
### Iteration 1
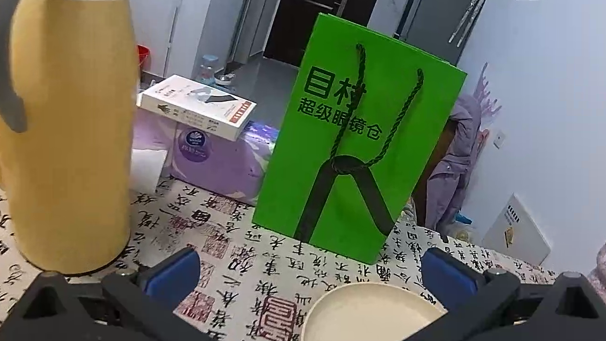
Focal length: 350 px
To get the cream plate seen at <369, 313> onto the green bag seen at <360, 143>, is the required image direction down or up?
Up.
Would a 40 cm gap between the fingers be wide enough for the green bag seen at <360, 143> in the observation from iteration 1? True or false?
True.

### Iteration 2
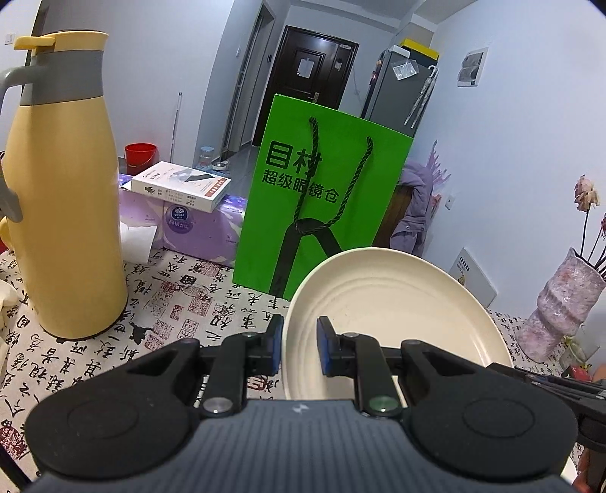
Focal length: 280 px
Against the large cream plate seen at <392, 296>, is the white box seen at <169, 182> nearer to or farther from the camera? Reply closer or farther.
Farther.
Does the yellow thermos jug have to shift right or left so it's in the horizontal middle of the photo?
Right.
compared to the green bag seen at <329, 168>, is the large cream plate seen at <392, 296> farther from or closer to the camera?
Closer.
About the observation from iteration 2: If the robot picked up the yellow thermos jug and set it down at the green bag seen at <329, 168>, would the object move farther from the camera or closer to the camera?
Farther.
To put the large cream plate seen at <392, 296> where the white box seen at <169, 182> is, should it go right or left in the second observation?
Left.
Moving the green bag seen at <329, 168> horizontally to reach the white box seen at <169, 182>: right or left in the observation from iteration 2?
Left.
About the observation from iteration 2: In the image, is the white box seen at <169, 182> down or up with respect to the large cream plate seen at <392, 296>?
Up.
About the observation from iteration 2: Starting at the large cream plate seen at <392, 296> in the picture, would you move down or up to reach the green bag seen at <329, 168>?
Up.
